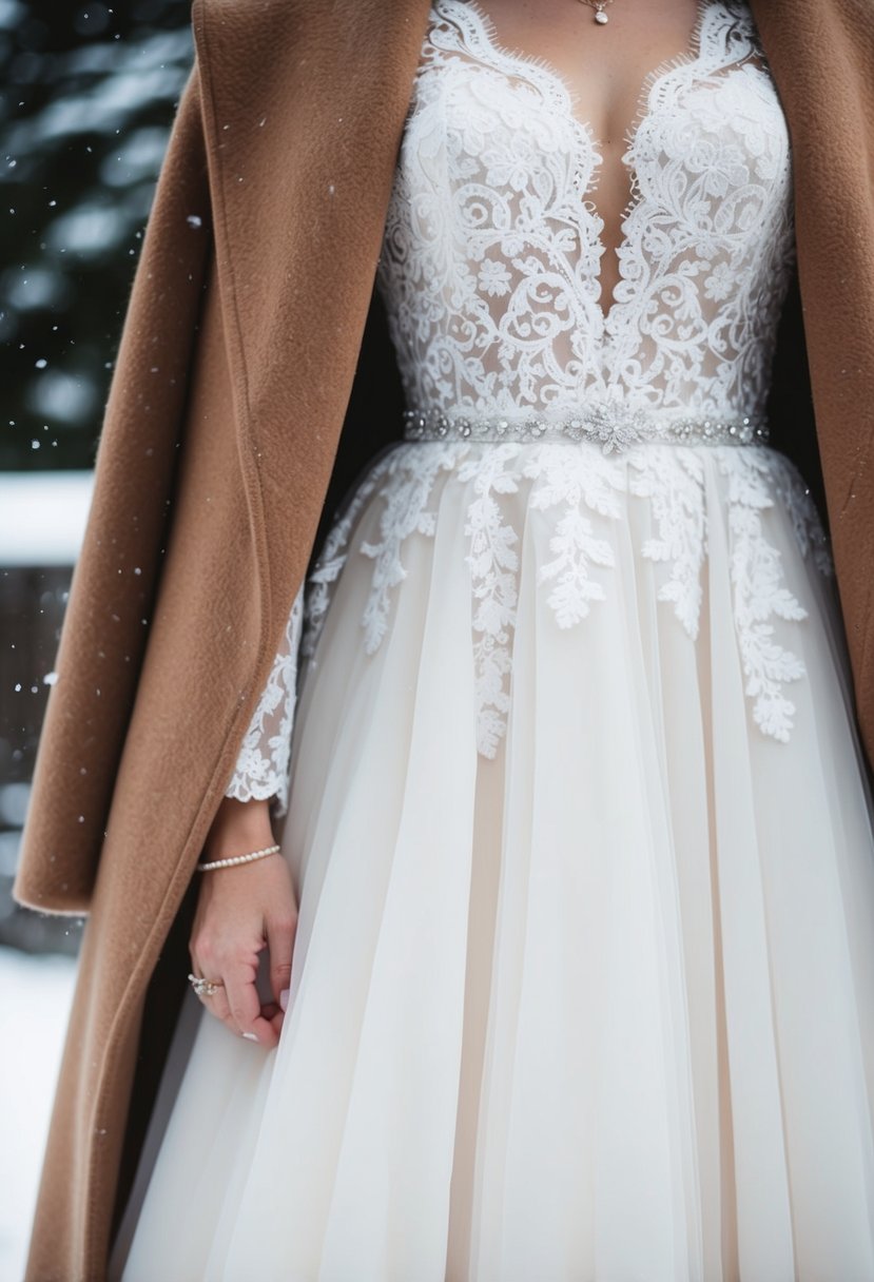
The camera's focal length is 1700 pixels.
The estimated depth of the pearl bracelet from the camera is 115.5 centimetres.
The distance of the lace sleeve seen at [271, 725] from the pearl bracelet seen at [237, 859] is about 9.3 centimetres.
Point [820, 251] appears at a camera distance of 115.4 centimetres.
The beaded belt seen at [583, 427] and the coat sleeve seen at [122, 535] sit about 33.7 centimetres from each other.
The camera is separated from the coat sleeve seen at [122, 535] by 122.0 centimetres.
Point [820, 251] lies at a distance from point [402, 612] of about 37.4 centimetres.
